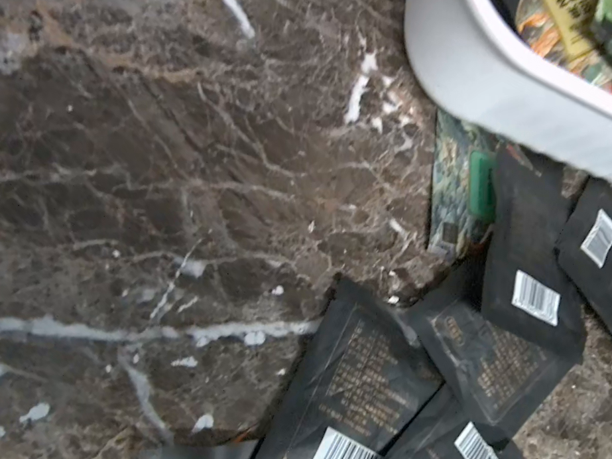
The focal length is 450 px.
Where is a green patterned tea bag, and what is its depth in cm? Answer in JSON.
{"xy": [455, 192], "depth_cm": 22.7}
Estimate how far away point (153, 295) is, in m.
0.170
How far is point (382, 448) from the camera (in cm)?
19.8
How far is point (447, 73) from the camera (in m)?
0.204
